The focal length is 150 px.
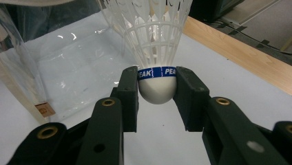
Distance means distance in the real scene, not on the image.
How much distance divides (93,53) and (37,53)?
158 mm

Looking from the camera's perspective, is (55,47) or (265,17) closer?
(55,47)

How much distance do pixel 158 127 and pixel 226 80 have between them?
0.533ft

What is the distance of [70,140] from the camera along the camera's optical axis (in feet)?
0.210

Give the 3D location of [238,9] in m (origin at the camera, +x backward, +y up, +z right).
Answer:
(-1.744, 0.860, 1.083)

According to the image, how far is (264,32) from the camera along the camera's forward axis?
1.467 meters

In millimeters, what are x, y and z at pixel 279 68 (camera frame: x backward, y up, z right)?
(-327, 31, 293)

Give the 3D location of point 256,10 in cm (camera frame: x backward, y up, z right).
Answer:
(-170.7, 82.6, 127.3)

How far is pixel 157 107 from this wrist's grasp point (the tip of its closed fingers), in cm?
16.3

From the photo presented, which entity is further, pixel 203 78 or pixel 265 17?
pixel 265 17

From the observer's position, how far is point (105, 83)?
0.310m

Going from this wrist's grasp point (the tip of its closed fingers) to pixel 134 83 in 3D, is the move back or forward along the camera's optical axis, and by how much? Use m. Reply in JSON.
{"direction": "back", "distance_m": 0.027}

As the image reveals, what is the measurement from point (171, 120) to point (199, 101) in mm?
185

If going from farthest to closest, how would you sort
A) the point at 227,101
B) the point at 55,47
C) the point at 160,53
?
the point at 55,47
the point at 160,53
the point at 227,101

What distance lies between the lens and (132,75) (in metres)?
0.095

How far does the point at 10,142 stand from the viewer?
25.2 centimetres

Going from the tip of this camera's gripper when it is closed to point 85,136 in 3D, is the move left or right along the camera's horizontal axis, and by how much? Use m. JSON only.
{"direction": "left", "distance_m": 0.030}

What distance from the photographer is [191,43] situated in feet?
1.204

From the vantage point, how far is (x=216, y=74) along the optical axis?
1.000ft

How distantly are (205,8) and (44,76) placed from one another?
1.551 metres

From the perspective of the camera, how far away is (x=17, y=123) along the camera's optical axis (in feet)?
0.890

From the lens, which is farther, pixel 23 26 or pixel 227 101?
pixel 23 26

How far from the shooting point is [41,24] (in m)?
0.367

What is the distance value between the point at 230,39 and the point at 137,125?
33.6 cm

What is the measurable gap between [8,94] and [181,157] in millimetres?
364

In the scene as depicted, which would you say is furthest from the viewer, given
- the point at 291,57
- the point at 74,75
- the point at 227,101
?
the point at 291,57

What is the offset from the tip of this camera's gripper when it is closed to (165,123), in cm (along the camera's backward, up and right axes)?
(-13.8, -6.3, 2.3)
